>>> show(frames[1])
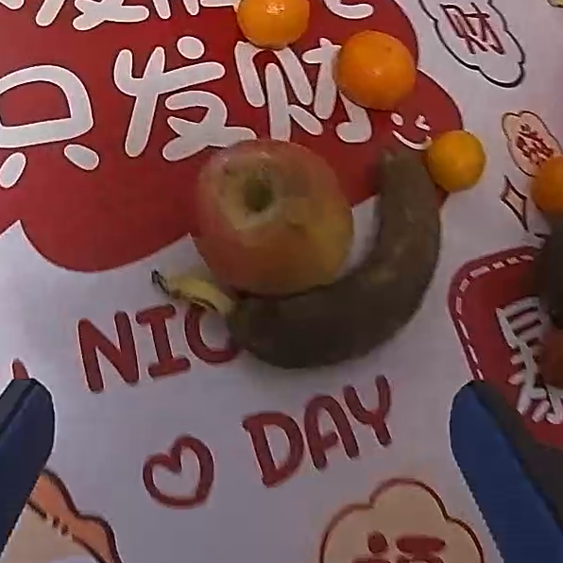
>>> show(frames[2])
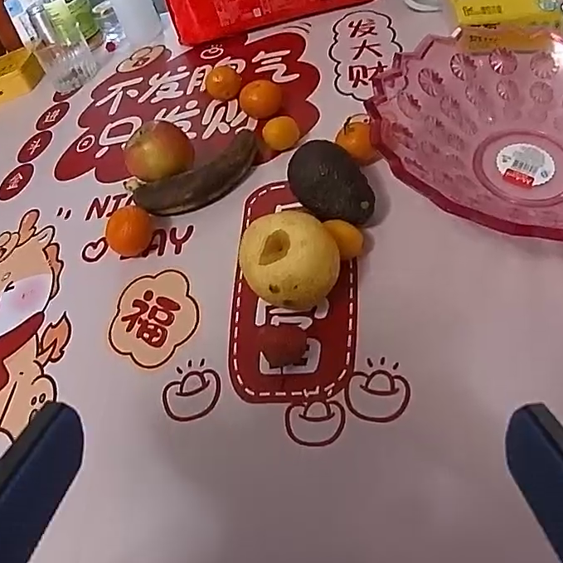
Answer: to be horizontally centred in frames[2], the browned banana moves right.
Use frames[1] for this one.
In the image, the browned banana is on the right.
